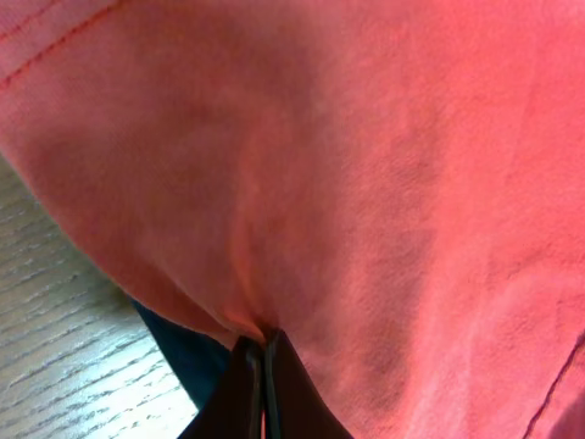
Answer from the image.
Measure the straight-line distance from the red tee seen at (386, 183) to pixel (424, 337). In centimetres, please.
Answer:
5.3 cm
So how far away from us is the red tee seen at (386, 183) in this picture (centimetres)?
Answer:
12.5 cm
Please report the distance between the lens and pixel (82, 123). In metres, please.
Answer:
0.103 m
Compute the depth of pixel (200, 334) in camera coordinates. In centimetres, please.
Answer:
11.2 cm
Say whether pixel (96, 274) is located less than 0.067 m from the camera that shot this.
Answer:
No
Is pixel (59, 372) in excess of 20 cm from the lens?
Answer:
No
